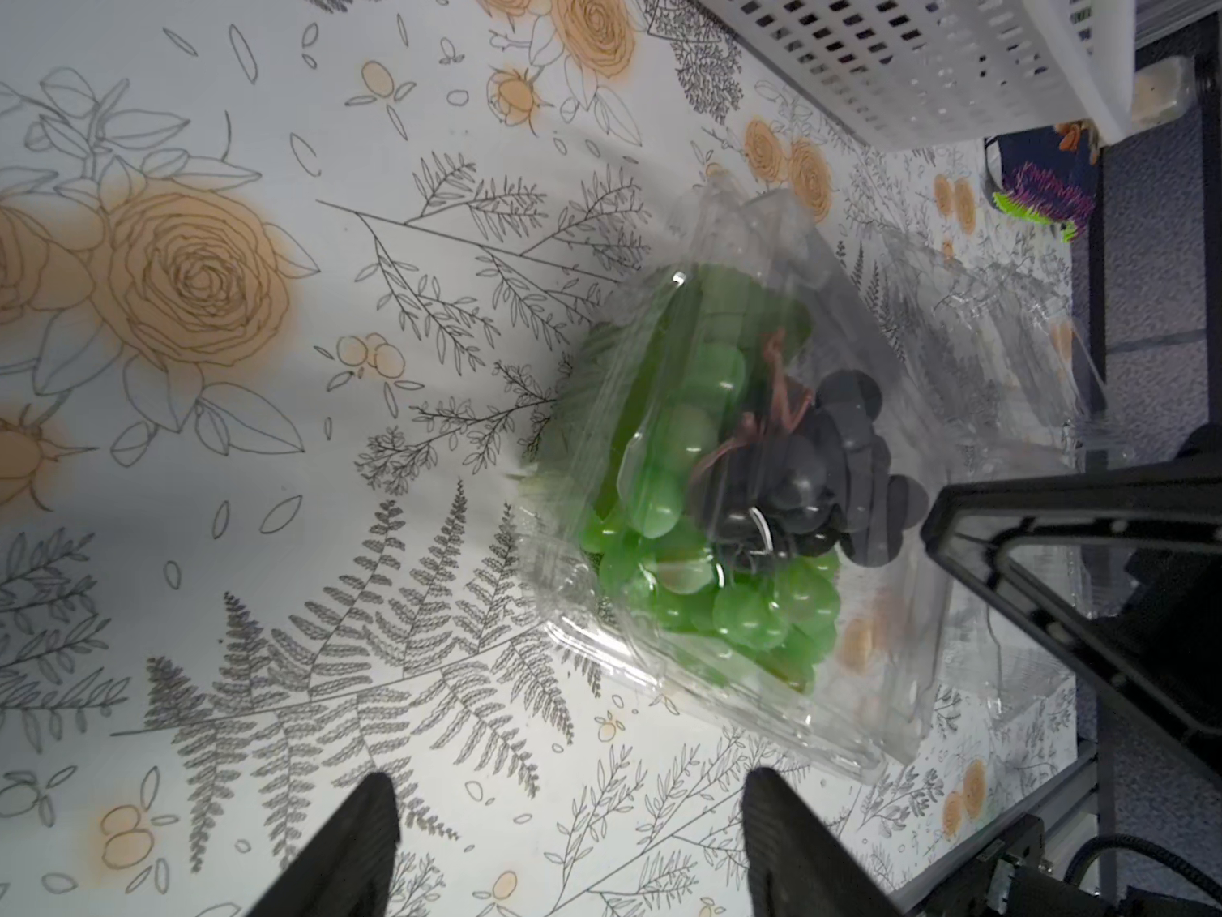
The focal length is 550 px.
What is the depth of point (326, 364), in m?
0.151
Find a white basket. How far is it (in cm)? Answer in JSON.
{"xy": [925, 72], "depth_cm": 24.5}
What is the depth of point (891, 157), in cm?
34.7
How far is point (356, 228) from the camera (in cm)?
15.7
